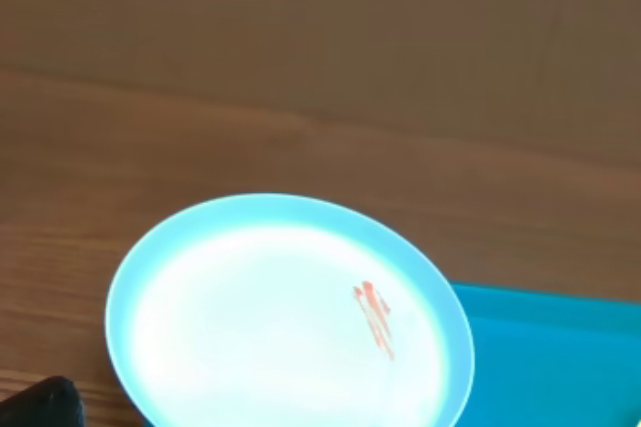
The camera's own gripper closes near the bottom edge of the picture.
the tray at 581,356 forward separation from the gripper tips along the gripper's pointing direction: 20.8 cm
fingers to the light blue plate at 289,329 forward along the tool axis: 18.9 cm
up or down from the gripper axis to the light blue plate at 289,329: down
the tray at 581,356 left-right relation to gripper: right
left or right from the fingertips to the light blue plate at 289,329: left
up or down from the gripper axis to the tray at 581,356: down
